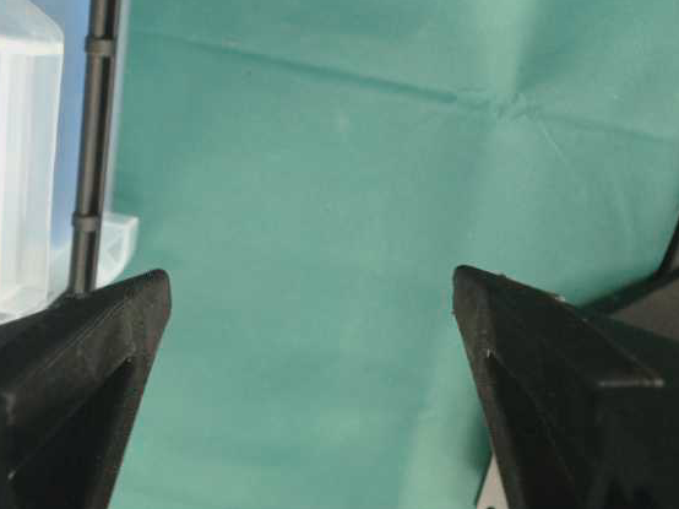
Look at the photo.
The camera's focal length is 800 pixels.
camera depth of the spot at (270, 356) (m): 0.40
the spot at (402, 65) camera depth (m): 0.35
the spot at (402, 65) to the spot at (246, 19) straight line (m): 0.07
